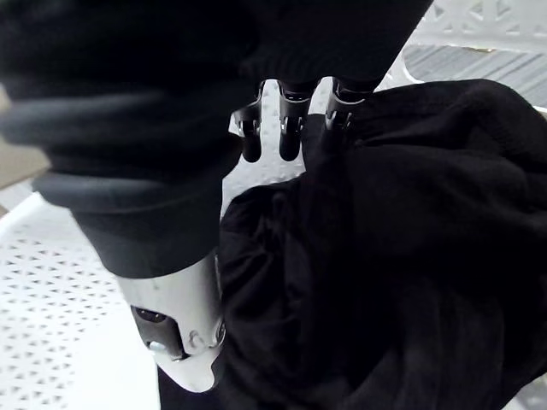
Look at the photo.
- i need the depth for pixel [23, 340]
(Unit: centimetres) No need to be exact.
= 19
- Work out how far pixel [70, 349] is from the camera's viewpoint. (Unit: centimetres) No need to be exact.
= 20
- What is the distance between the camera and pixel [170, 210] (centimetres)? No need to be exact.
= 5
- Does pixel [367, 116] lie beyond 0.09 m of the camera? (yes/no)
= Yes
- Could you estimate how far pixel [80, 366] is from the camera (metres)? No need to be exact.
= 0.20
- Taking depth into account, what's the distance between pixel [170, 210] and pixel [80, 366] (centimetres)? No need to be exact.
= 23
